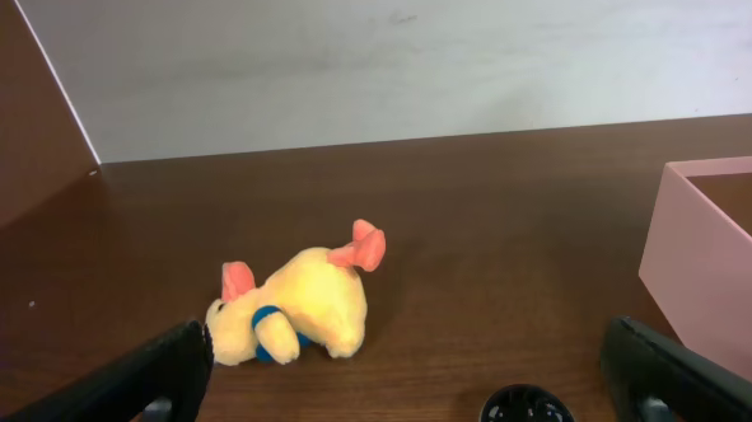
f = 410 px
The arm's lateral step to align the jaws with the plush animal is 0.069 m to the left.
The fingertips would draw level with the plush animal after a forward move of 0.149 m.
